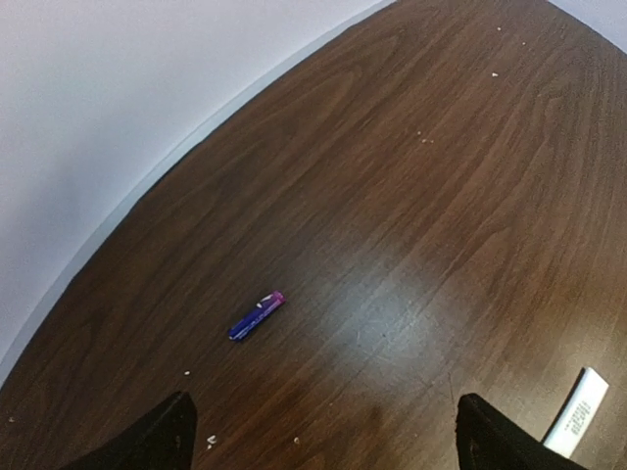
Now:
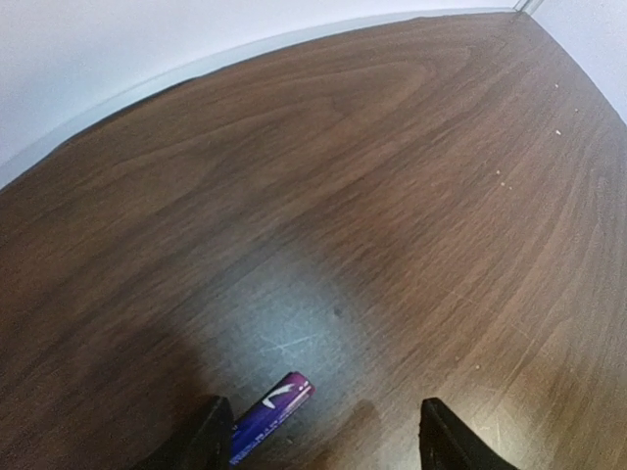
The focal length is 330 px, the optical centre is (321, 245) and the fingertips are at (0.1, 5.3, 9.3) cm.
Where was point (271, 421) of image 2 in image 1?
[259, 314]
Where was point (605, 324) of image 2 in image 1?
[560, 227]
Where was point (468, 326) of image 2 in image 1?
[394, 248]
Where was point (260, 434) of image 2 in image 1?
[253, 321]
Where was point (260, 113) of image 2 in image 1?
[240, 152]
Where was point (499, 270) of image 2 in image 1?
[420, 205]
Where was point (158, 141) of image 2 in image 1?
[187, 187]
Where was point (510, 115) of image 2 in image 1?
[436, 79]
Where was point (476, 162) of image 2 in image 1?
[398, 131]
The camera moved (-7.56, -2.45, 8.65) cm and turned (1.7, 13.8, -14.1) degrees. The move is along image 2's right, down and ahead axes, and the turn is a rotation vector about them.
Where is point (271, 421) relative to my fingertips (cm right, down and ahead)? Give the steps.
Same point in image 1: (259, 314)
Lens distortion: too large to triangulate
Depth by eye ≈ 9.9 cm
Right of the camera ≈ -1.7 cm
Down from the camera ≈ 5.9 cm
From the fingertips = (right, down, depth) − fingertips = (-1.7, 5.9, 9.9) − (0.1, 5.3, 9.3) = (-1.8, 0.6, 0.6) cm
Would closing now pinch that exact spot? yes
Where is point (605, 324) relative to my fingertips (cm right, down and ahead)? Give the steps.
Same point in image 1: (560, 227)
Lens distortion: too large to triangulate
Depth by eye ≈ 17.7 cm
Right of the camera ≈ 21.0 cm
Down from the camera ≈ 5.9 cm
From the fingertips = (right, down, depth) − fingertips = (21.0, 5.9, 17.7) − (0.1, 5.3, 9.3) = (20.9, 0.6, 8.4) cm
Would closing now pinch that exact spot? no
